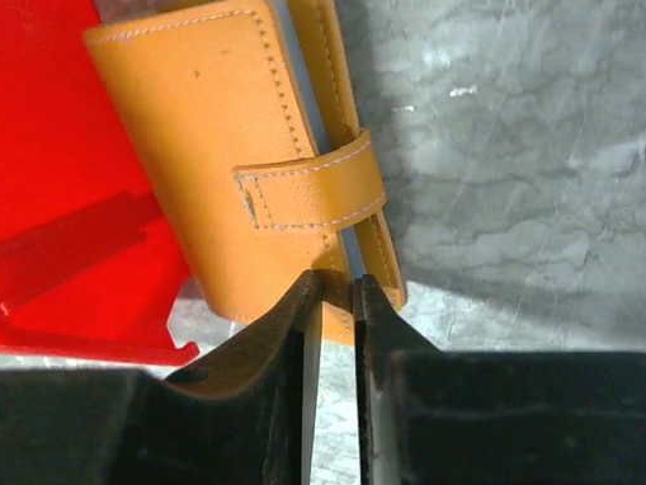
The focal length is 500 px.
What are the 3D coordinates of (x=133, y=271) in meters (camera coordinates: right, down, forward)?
(-0.063, 0.009, 0.172)

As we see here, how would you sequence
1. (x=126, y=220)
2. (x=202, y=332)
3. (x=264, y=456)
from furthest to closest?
(x=202, y=332) → (x=126, y=220) → (x=264, y=456)

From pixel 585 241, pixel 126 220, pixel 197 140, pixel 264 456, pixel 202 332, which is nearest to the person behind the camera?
pixel 264 456

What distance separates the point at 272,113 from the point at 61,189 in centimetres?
7.3

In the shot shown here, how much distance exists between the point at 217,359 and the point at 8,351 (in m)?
0.086

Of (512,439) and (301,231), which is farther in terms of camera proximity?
(301,231)

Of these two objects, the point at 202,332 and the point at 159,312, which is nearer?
the point at 159,312

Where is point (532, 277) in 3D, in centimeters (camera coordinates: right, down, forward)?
(5.7, 1.0, 13.2)

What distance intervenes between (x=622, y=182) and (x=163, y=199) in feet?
0.447

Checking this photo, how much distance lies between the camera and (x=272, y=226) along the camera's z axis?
14.3 cm

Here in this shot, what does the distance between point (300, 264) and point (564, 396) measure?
118mm

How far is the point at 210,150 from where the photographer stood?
0.143m

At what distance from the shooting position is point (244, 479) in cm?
6.2

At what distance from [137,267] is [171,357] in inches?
1.32

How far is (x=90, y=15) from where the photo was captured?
171 mm

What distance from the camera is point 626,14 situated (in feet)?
0.317

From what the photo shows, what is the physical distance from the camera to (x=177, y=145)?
150 millimetres

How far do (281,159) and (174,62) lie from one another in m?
0.038

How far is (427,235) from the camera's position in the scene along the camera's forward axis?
14.4cm

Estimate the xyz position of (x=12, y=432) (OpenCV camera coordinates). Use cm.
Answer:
(-1.9, 1.2, 3.3)

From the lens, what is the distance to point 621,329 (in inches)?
4.94

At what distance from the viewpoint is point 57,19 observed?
15.9 centimetres

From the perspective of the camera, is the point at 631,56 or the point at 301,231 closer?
the point at 631,56
